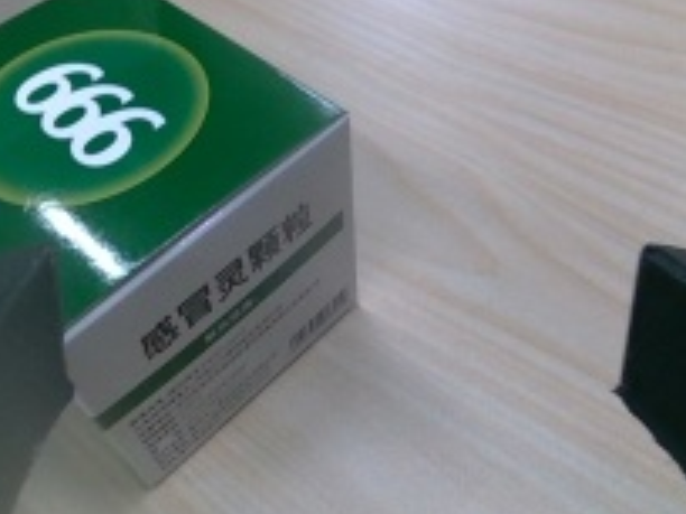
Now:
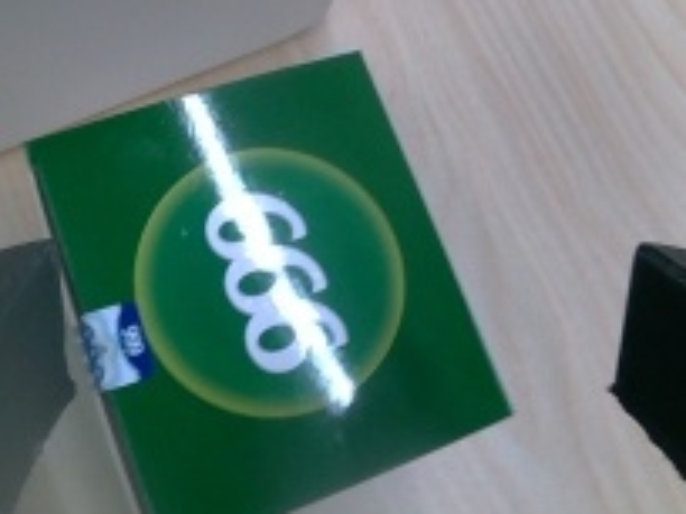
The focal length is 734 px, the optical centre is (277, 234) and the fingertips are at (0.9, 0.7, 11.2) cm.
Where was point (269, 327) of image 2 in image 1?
[91, 139]
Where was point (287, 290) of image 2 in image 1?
[99, 111]
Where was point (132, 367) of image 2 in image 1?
out of view
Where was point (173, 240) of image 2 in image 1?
out of view
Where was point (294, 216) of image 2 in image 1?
[92, 68]
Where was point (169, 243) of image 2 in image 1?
out of view
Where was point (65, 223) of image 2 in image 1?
out of view
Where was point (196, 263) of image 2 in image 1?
[13, 124]
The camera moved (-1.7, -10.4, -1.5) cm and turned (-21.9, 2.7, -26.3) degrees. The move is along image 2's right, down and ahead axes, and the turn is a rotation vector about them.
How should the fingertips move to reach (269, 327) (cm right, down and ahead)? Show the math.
In image 1: (91, 139)
Lens distortion: small
Without the rotation = (91, 139) rotated by (21.9, -2.7, 26.3) degrees = (165, -271)
Shift in y = -271 - 327 = -598 px
Pixels from centre = -271 - 234 = -505 px
Depth = (focal length × move down - pixels from centre × move ahead) / shift = (734 × (-10.4) - (-505) × (-1.5)) / (-598) = (-7633.6 - 757.5) / (-598) = -8391.1 / (-598) = 14.0 cm
Right of the camera = (x - centre x) × depth / focal length = (269 - 277) × 14.0 / 734 = -0.2 cm
Down from the camera = (y - centre y) × depth / focal length = (327 - 234) × 14.0 / 734 = 1.8 cm
From the fingertips = (right, down, depth) - fingertips = (-0.2, 1.8, 14.0) - (0.9, 0.7, 11.2) = (-1.1, 1.1, 2.8) cm
Between the fingers? no
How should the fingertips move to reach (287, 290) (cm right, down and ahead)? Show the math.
In image 1: (99, 111)
Lens distortion: small
Without the rotation = (99, 111) rotated by (21.9, -2.7, 26.3) degrees = (187, -302)
Shift in y = -302 - 290 = -592 px
Pixels from centre = -302 - 234 = -536 px
Depth = (focal length × move down - pixels from centre × move ahead) / shift = (734 × (-10.4) - (-536) × (-1.5)) / (-592) = (-7633.6 - 804) / (-592) = -8437.6 / (-592) = 14.3 cm
Right of the camera = (x - centre x) × depth / focal length = (287 - 277) × 14.3 / 734 = 0.2 cm
Down from the camera = (y - centre y) × depth / focal length = (290 - 234) × 14.3 / 734 = 1.1 cm
From the fingertips = (right, down, depth) - fingertips = (0.2, 1.1, 14.3) - (0.9, 0.7, 11.2) = (-0.7, 0.4, 3.1) cm
Between the fingers? no
